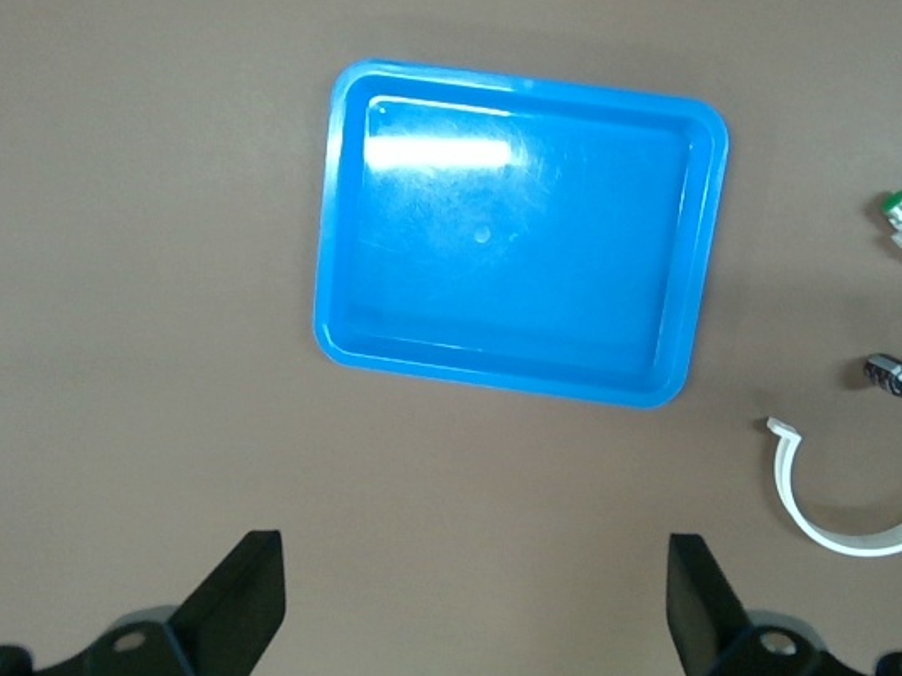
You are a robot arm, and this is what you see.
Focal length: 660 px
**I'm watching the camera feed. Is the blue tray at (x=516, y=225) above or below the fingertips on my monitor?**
above

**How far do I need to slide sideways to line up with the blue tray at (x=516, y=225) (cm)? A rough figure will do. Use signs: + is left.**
-1

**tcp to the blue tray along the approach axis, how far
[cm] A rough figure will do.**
43

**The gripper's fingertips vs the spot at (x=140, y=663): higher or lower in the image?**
higher

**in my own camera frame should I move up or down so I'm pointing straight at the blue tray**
up

